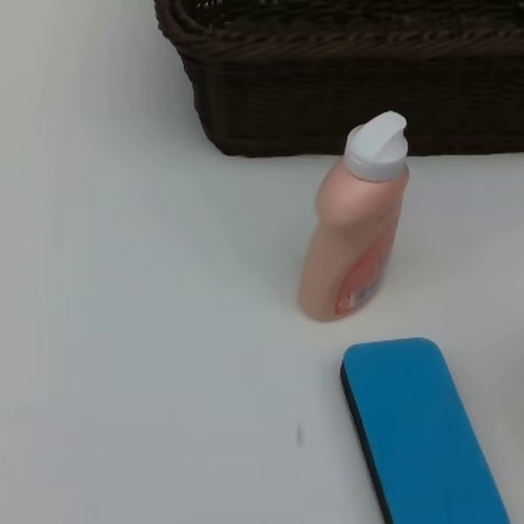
Horizontal direction the pink bottle must be moved in the image to align with the gripper: left.
In this shot, the vertical image direction of the pink bottle with respect to the blue eraser is up.
To come in line with the gripper, the blue eraser has to travel across the image to the left.
